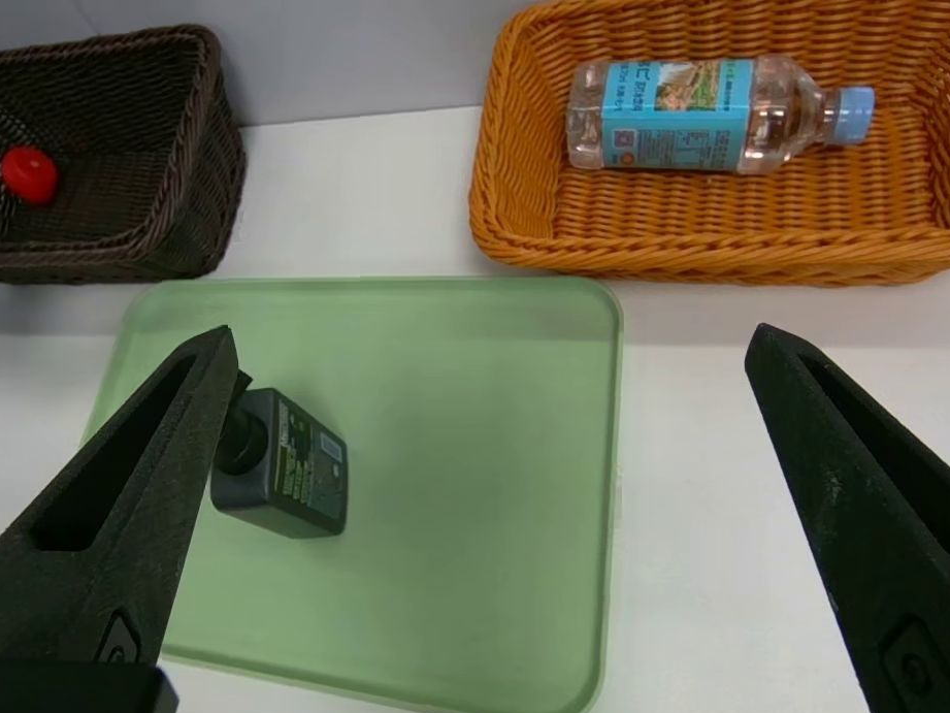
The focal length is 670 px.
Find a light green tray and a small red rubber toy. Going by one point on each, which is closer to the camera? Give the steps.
Light green tray: at (428, 612), depth ~ 39.0 cm
Small red rubber toy: at (29, 173), depth ~ 58.6 cm
Comparison: 39.0 < 58.6
Closer: light green tray
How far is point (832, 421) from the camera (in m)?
0.09
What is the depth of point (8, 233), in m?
0.61
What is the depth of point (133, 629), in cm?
7.8
